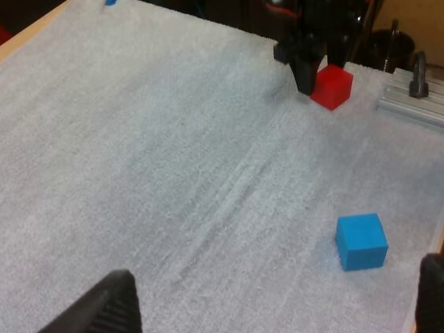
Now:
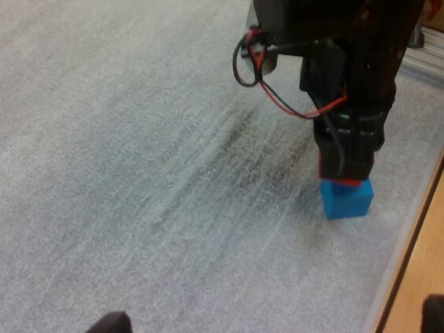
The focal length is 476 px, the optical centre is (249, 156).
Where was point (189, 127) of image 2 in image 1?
[205, 184]
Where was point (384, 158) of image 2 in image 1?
[396, 208]
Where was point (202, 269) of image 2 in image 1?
[222, 326]
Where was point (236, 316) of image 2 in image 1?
out of view
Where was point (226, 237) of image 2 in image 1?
[245, 292]
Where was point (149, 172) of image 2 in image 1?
[168, 230]
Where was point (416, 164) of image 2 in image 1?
[429, 212]
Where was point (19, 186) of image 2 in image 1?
[45, 248]
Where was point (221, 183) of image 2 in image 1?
[238, 239]
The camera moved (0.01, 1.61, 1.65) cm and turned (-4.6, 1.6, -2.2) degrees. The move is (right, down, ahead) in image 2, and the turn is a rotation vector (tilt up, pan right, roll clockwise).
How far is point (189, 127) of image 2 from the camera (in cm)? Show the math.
In image 1: (205, 184)
Lens distortion: small
Corrected for the turn = (205, 184) rotated by (4.6, -1.6, 2.2) degrees = (191, 144)
Disparity in y = 144 - 127 = 17 px
Pixels from centre = 144 - 156 = -12 px
Depth = (focal length × move down - pixels from centre × move ahead) / disparity = (476 × 1.61 - (-12) × 1.65) / 17 = (766.36 - (-19.8)) / 17 = 786.16 / 17 = 46.2 cm
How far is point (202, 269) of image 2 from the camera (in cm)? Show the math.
In image 1: (222, 326)
Lens distortion: small
Corrected for the turn = (222, 326) rotated by (4.6, -1.6, 2.2) degrees = (204, 283)
Disparity in y = 283 - 269 = 14 px
Pixels from centre = 283 - 156 = 127 px
Depth = (focal length × move down - pixels from centre × move ahead) / disparity = (476 × 1.61 - 127 × 1.65) / 14 = (766.36 - 209.55) / 14 = 556.81 / 14 = 39.8 cm
